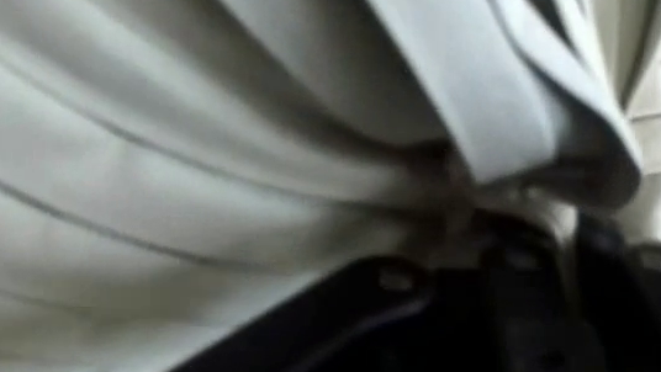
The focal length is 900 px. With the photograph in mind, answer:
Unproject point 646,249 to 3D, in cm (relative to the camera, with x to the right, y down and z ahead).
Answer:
(4.6, 0.9, 13.0)

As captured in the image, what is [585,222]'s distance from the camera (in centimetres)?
14.2

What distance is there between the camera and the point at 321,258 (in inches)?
5.98

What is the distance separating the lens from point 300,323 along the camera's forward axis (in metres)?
0.112

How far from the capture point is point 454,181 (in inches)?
5.61

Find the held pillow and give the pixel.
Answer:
[27,64]

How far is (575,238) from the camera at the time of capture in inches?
5.65

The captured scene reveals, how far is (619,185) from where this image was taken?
0.138 metres

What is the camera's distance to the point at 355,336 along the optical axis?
0.362ft

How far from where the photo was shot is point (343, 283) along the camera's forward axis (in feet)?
0.392
